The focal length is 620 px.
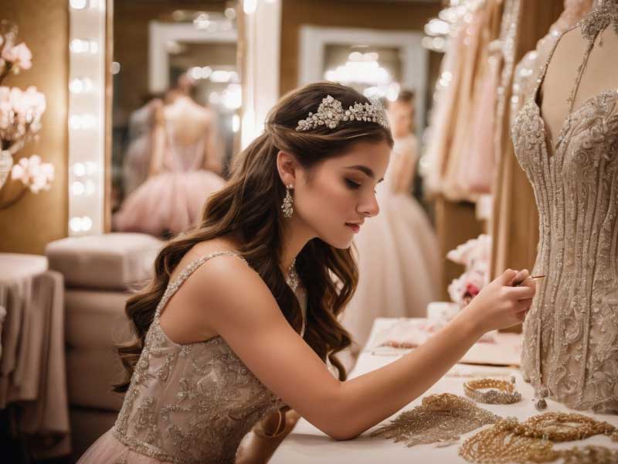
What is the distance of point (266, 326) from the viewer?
117 centimetres

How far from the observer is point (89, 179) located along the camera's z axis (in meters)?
2.88

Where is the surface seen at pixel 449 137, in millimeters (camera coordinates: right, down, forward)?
(819, -550, 3619)

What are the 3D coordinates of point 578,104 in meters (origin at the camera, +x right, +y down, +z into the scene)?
(0.56, -0.27, 1.30)

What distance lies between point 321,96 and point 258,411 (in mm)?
713

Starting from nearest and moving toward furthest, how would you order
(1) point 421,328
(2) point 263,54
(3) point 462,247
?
(1) point 421,328 → (3) point 462,247 → (2) point 263,54

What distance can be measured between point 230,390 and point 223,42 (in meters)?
3.10

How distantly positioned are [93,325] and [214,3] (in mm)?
2275

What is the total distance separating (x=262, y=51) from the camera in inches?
169

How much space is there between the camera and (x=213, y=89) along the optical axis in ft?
13.0

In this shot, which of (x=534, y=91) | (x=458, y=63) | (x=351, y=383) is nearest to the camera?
(x=351, y=383)

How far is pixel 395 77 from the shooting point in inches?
185

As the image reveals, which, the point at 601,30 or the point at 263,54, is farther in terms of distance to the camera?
the point at 263,54

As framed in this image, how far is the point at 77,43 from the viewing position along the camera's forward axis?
8.11 ft

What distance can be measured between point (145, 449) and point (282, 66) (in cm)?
386

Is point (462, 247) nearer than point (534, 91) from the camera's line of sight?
No

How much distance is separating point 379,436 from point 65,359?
1.75 metres

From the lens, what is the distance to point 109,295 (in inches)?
104

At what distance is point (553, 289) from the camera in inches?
51.8

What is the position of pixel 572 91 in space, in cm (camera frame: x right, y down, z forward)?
(56, -30, 131)

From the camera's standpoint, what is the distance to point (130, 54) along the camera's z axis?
3.62 meters

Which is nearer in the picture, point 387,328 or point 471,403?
point 471,403

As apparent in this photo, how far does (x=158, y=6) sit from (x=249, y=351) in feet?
10.4
